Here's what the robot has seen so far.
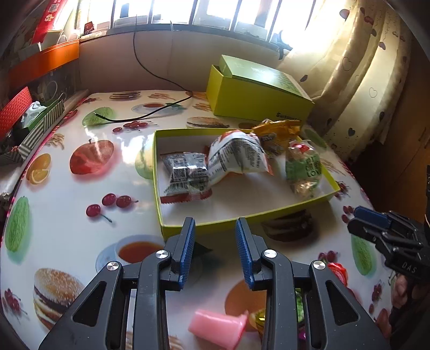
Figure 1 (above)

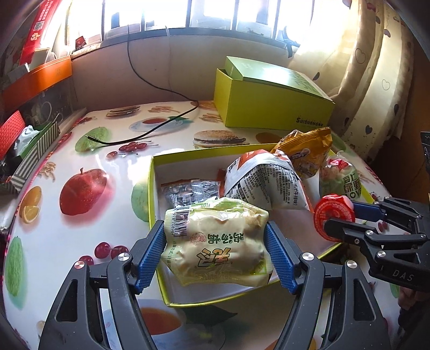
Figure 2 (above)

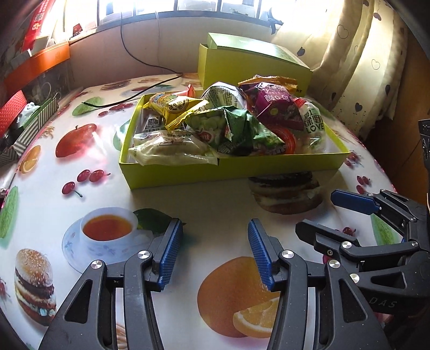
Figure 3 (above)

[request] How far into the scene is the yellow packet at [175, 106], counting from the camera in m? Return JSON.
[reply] {"value_m": 0.119}
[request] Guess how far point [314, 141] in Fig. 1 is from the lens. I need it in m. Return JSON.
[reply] {"value_m": 0.401}
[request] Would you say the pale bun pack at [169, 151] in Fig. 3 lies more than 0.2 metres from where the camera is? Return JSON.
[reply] {"value": false}
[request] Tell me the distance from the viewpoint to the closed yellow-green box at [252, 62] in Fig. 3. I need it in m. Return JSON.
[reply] {"value_m": 0.277}
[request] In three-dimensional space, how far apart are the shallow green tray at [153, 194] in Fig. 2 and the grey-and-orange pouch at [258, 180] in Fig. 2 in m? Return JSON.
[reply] {"value_m": 0.094}
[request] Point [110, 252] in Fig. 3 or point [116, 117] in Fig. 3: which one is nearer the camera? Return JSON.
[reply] {"value": "point [110, 252] in Fig. 3"}
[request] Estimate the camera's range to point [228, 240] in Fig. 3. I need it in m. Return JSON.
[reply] {"value_m": 0.125}
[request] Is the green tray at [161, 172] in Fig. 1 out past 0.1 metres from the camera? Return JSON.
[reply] {"value": true}
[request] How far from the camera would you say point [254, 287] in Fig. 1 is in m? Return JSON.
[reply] {"value_m": 0.066}
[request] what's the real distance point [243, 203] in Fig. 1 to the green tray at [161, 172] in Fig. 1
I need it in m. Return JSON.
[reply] {"value_m": 0.114}
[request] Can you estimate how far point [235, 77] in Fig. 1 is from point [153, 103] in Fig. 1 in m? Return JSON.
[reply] {"value_m": 0.205}
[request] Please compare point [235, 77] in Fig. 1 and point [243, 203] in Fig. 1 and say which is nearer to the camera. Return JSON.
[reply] {"value": "point [243, 203] in Fig. 1"}
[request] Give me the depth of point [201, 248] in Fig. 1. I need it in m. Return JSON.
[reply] {"value_m": 0.161}
